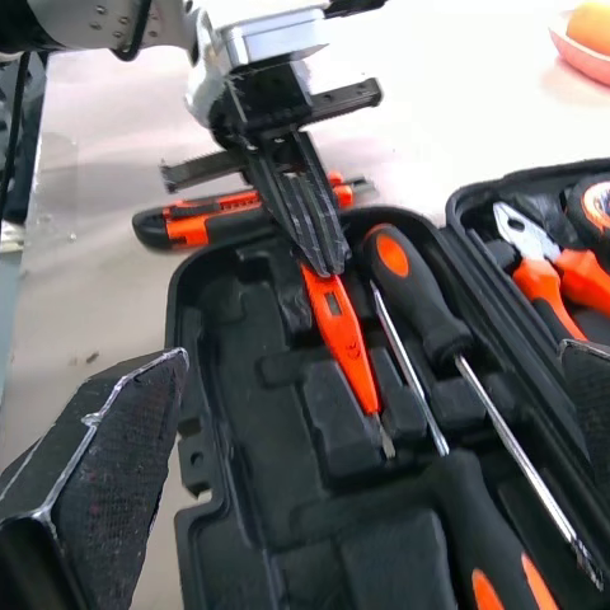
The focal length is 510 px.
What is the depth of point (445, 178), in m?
0.332
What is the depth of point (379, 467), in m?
0.188
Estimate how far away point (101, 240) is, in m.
0.326
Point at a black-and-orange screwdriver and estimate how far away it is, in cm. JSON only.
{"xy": [399, 270], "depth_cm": 24.2}
